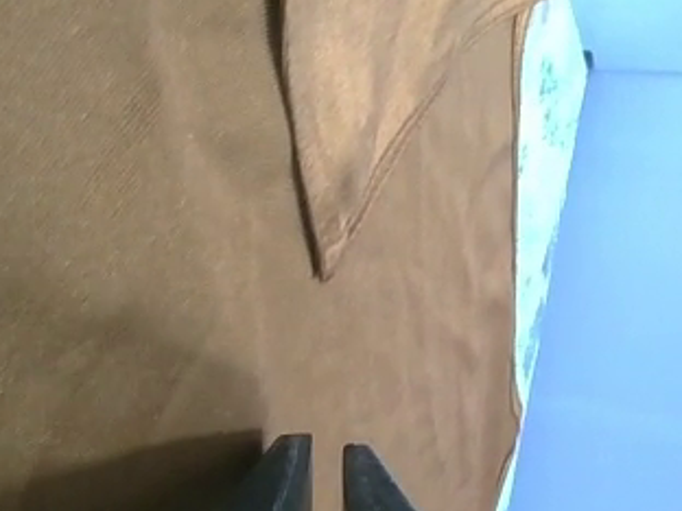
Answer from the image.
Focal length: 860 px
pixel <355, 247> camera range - 188 mm.
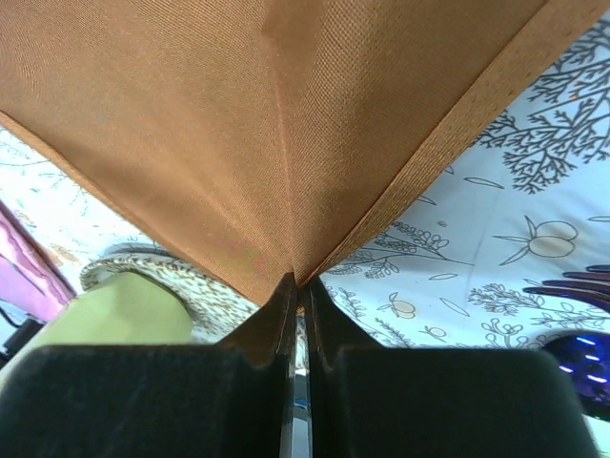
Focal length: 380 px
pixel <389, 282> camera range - 150 mm.
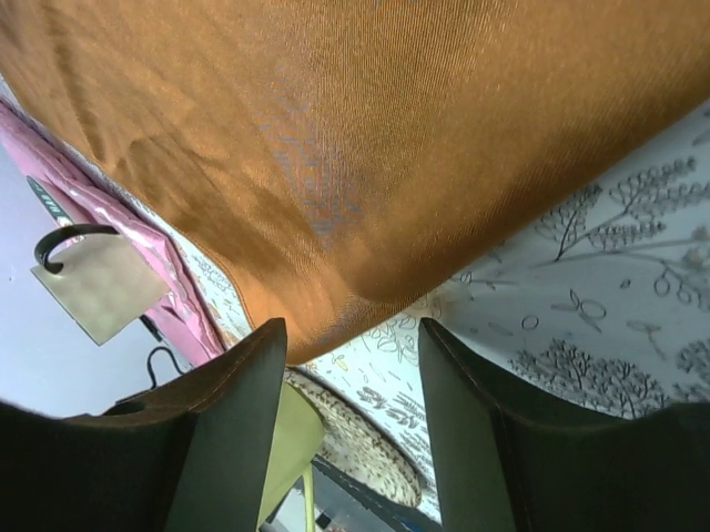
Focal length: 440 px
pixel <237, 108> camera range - 156 mm.
